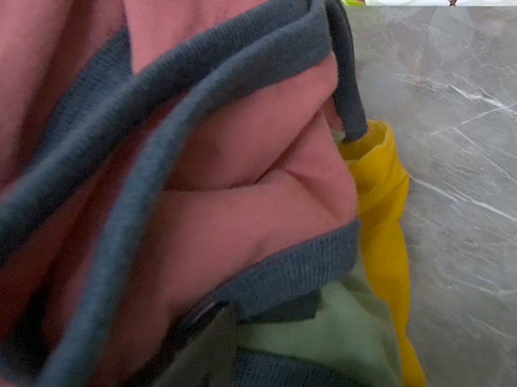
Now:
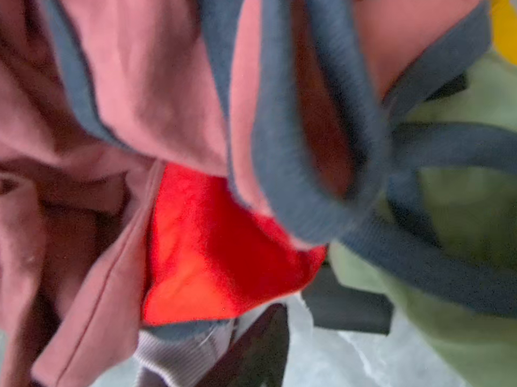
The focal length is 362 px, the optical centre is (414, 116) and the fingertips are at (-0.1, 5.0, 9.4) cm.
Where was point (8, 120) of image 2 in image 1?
out of view
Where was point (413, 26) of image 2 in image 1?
[264, 229]
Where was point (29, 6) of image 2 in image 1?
out of view
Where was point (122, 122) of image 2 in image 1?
out of view
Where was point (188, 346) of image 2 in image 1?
out of view
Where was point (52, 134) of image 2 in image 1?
out of view
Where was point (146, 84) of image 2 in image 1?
out of view
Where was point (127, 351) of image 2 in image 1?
out of view
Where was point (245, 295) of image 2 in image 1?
out of view
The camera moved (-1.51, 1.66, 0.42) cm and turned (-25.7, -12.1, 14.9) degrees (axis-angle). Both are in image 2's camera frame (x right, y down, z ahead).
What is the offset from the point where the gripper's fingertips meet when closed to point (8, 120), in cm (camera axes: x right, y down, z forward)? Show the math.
In image 1: out of view, so can't triangulate
Depth ~ 11.1 cm
Right of the camera = (x - centre x) * depth / focal length = (8 - 414) * 11.1 / 362 = -12.4 cm
Down from the camera = (y - centre y) * depth / focal length = (120 - 116) * 11.1 / 362 = 0.1 cm
From the fingertips = (right, down, depth) - fingertips = (-12.4, 0.1, 11.1) - (-0.1, 5.0, 9.4) = (-12.3, -4.9, 1.7) cm
Would the fingertips close on that exact spot? no
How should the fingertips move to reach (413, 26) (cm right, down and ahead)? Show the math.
In image 1: (264, 229)
Lens distortion: small, but non-square pixels can throw off triangulation
Depth ~ 10.5 cm
Right of the camera = (x - centre x) * depth / focal length = (413 - 414) * 10.5 / 362 = 0.0 cm
Down from the camera = (y - centre y) * depth / focal length = (26 - 116) * 10.5 / 362 = -2.6 cm
From the fingertips = (right, down, depth) - fingertips = (0.0, -2.6, 10.5) - (-0.1, 5.0, 9.4) = (0.1, -7.6, 1.1) cm
Would the fingertips close on that exact spot? no
